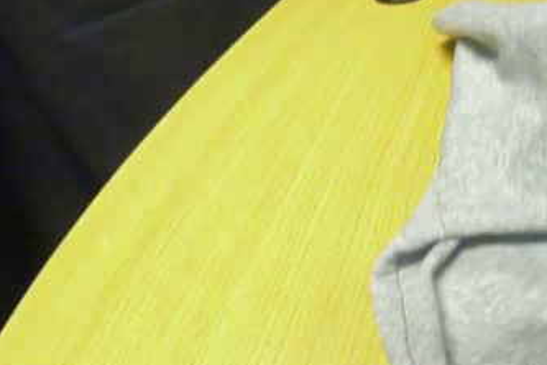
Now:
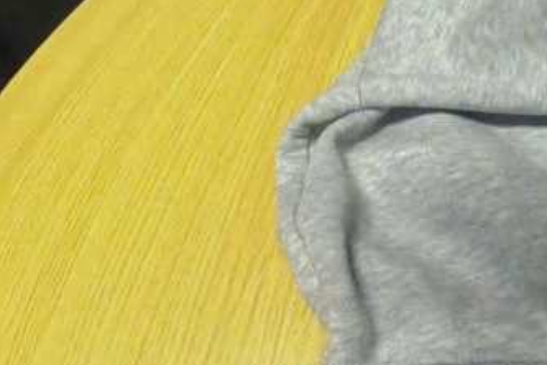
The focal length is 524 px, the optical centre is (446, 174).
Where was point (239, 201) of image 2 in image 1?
[350, 301]
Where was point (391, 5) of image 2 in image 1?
[462, 132]
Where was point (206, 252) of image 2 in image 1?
[326, 342]
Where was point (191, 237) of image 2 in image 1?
[312, 330]
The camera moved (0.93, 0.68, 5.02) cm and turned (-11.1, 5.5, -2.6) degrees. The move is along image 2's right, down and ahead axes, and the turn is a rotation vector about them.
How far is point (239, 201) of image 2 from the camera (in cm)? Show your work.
Same point in image 1: (350, 301)
Lens distortion: too large to triangulate
Depth ≈ 19.0 cm
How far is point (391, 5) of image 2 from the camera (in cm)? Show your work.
Same point in image 1: (462, 132)
Lens distortion: too large to triangulate
Depth ≈ 23.7 cm
